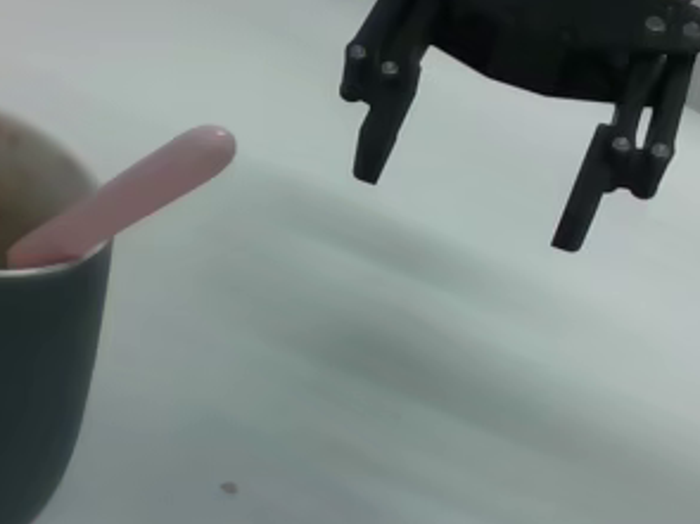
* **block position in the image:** Not visible
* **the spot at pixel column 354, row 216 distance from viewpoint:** 563 mm
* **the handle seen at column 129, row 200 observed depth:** 280 mm
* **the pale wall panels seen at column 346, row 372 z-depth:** No pale wall panels visible
